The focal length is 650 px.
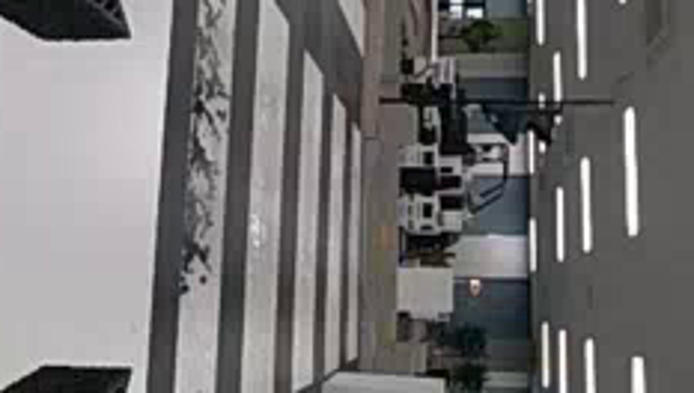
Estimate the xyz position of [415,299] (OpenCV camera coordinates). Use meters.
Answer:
(0.935, 1.408, 8.833)

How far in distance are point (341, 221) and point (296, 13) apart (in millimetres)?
2047

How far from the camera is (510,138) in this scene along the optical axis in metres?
6.708

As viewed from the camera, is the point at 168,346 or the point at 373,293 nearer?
the point at 168,346

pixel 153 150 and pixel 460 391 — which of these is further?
pixel 460 391

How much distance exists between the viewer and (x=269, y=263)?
357.6 cm

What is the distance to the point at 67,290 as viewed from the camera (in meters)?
0.528

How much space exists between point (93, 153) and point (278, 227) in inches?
125.82

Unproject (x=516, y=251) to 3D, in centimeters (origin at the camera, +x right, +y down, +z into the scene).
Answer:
(356.9, 116.4, 1355.7)

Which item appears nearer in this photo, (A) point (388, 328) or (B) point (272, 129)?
(B) point (272, 129)

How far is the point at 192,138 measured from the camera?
256.8 centimetres

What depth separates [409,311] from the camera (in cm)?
884.5

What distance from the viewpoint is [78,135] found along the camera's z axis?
54.8 centimetres

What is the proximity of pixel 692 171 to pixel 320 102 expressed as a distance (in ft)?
9.053

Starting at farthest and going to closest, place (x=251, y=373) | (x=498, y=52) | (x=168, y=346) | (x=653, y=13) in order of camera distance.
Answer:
(x=498, y=52)
(x=653, y=13)
(x=251, y=373)
(x=168, y=346)

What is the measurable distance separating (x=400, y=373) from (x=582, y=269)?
295.3 cm

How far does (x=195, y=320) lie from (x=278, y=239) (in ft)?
3.962

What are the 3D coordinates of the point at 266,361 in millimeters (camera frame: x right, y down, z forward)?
(-434, 893, 3492)

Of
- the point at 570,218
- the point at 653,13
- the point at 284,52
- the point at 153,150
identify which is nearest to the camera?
the point at 153,150

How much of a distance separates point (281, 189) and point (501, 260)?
10.546m

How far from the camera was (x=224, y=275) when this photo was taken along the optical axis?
290.4 cm

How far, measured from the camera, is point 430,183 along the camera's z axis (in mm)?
9363

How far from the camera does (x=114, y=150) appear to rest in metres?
0.600
